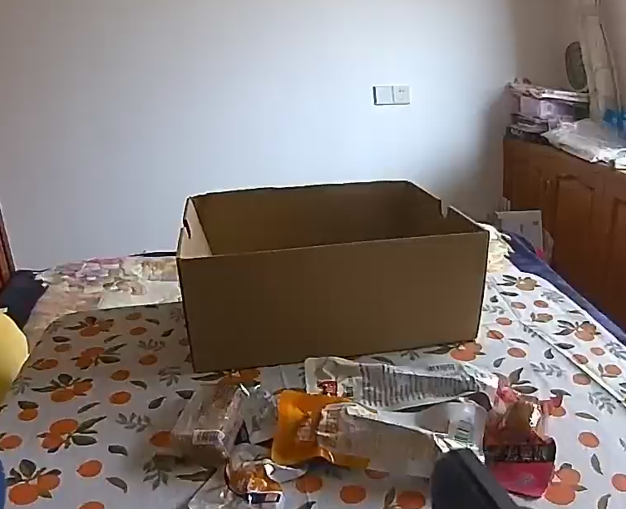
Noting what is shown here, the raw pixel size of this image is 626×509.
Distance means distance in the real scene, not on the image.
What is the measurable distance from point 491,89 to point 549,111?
33.0cm

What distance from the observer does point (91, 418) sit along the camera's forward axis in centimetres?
41.1

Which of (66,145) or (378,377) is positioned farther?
(66,145)

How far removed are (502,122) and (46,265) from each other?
7.629ft

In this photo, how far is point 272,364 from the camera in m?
0.50

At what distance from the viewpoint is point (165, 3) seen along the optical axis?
1923 mm

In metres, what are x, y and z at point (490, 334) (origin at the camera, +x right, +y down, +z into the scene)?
(0.201, 0.085, 0.546)

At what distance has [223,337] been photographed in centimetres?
47.5

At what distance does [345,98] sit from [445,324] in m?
1.85

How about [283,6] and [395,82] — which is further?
[395,82]

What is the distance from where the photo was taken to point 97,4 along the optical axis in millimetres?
1860

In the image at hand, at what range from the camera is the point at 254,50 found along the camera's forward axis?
2.06m

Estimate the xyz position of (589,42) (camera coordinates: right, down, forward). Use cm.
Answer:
(126.0, -94.9, 188.9)

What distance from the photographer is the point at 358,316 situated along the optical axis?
0.49 m

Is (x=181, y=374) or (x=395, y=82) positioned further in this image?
(x=395, y=82)

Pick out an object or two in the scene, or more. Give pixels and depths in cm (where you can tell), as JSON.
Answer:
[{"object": "open cardboard box", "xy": [332, 271], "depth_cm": 46.8}, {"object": "long silver packet", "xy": [399, 378], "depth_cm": 41.1}, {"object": "pink-and-red packet", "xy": [518, 453], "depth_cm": 35.1}, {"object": "snack packets", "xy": [347, 427], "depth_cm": 36.0}, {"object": "orange pouch", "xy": [298, 433], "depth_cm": 36.2}, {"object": "small clear-wrapped snack", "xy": [249, 488]}]

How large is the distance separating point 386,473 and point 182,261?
0.813 feet

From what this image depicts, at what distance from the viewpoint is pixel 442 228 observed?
1.956 feet
